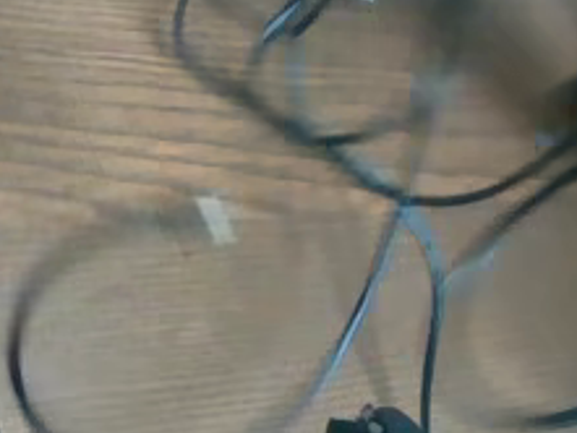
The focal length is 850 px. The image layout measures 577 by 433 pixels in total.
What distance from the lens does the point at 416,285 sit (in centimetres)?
50.7

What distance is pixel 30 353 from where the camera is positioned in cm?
38.3

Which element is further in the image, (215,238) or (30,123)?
(215,238)

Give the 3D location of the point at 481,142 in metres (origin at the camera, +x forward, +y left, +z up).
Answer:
(0.561, -0.120, 0.048)

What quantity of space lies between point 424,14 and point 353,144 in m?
0.118

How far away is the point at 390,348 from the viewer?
486 millimetres

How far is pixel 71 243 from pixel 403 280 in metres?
0.197

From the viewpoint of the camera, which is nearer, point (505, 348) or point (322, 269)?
point (322, 269)

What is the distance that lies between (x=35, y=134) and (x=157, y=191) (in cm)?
7.0

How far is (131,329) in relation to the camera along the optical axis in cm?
41.1

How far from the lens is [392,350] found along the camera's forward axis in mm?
487

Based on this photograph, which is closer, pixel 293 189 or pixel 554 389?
pixel 293 189

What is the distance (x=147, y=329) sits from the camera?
41.5 cm

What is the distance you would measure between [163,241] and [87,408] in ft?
0.297

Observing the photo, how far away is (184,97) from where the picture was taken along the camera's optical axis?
45.6 cm

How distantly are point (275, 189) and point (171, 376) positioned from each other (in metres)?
0.120

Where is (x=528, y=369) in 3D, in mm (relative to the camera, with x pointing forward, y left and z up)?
(535, -139, -89)

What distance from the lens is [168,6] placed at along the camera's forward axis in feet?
1.523

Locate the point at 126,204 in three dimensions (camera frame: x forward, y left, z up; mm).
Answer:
(424, 83, 6)

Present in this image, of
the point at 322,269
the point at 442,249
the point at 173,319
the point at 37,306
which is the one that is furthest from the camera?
the point at 442,249

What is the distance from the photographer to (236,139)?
0.467 metres

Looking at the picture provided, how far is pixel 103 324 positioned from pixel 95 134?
96 millimetres

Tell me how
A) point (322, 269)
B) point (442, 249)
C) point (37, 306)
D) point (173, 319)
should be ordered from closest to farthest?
point (37, 306)
point (173, 319)
point (322, 269)
point (442, 249)
